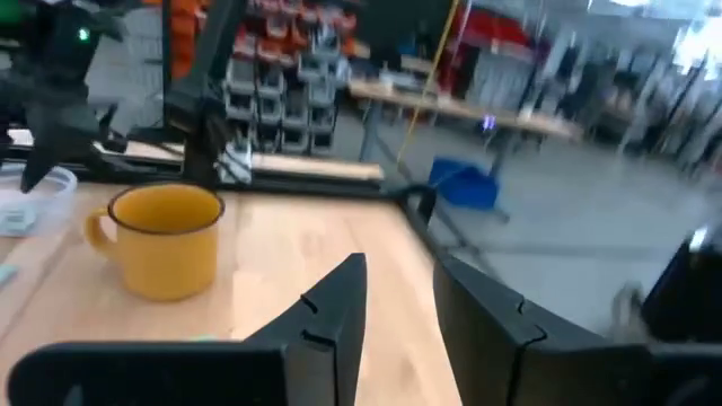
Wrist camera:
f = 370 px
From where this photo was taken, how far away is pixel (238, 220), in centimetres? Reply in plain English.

Looking through the camera, pixel (238, 220) is about 55.9 centimetres away.

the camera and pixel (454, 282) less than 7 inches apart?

Yes.

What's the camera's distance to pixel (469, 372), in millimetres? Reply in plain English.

From where the picture was taken, pixel (469, 372) is about 79 millimetres away.

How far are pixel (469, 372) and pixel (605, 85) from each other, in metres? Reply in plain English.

Straight-line distance, pixel (469, 372) to pixel (605, 85): 5.567 metres.

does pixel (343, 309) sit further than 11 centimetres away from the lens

No.

